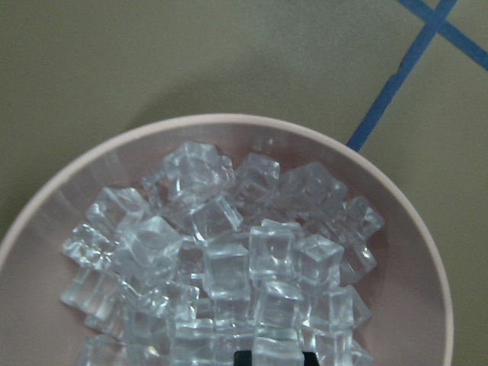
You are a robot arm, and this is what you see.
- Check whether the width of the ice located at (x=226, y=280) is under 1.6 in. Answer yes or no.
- yes
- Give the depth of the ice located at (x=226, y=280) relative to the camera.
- Around 18.1 cm.
